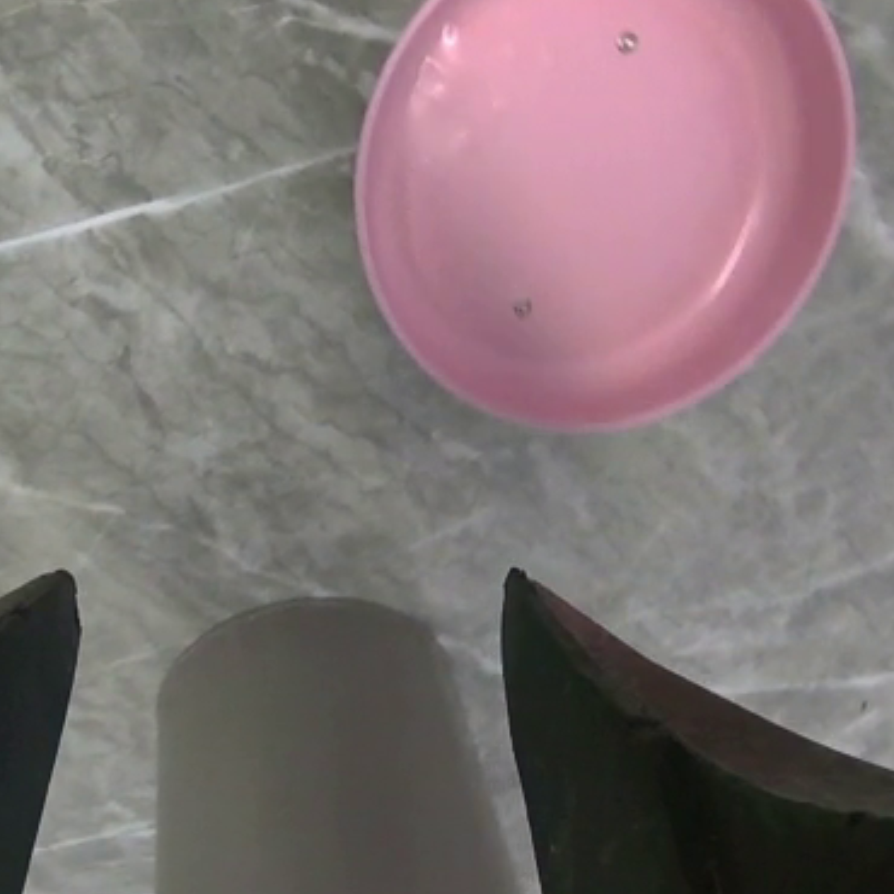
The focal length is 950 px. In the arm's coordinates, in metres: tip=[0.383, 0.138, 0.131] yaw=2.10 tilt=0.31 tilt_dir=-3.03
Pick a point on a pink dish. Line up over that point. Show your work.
Pink dish: pixel (607, 155)
Where the gripper would land: (243, 299)
Error right in the image: about 0.089 m
Error up in the image: about 0.035 m
Image right, in the arm's axes = (cos(yaw), sin(yaw)) = (cos(2.10), sin(2.10)) = (-0.505, 0.863)
Image up, in the arm's axes = (-sin(yaw), cos(yaw)) = (-0.863, -0.505)
Move = error right * image right + error up * image up = 0.089 * (-0.505, 0.863) + 0.035 * (-0.863, -0.505) = (-0.075, 0.059) m
Goal = tip + move = (0.383, 0.138) + (-0.075, 0.059) = (0.308, 0.197) m
Length of the move = sqrt((-0.075)^2 + 0.059^2) = 0.095 m
Lined up already (within 0.02 m)? 0.095 >= 0.02, so no
